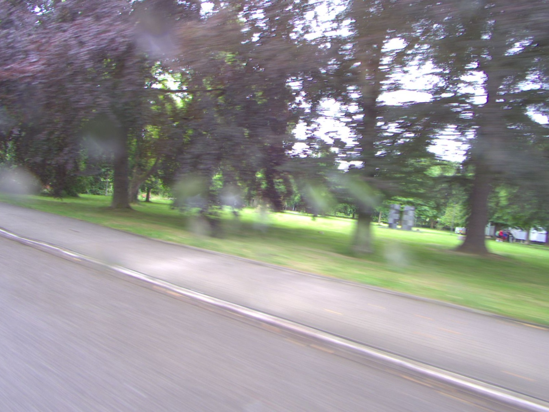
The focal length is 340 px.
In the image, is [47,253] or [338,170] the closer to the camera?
[47,253]

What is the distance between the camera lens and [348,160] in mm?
10565

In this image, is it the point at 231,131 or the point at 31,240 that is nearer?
the point at 31,240

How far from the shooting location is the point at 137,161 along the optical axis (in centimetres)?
2904

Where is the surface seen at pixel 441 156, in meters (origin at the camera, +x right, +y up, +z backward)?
(6.07, 1.73, -12.38)

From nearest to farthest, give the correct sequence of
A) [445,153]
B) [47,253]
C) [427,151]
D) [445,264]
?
[47,253]
[427,151]
[445,153]
[445,264]

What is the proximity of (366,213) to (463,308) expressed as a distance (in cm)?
522

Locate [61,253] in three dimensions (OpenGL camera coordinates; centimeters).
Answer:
(-485, -104, -771)

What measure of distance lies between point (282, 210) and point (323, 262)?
994 centimetres

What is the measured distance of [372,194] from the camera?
10091 millimetres

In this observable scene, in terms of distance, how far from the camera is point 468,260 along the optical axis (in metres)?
13.7

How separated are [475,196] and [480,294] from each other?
1087cm

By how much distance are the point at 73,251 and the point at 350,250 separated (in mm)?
7953

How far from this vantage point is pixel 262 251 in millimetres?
9916

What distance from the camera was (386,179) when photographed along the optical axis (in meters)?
10.3

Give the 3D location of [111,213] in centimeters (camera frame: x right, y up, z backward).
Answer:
(-784, -37, -1633)

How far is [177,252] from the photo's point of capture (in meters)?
8.91

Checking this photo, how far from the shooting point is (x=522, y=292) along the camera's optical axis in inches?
311

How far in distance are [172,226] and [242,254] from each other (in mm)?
5670

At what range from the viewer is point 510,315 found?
5.85 m

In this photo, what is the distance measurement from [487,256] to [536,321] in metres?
11.0

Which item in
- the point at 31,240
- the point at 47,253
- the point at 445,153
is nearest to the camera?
the point at 47,253
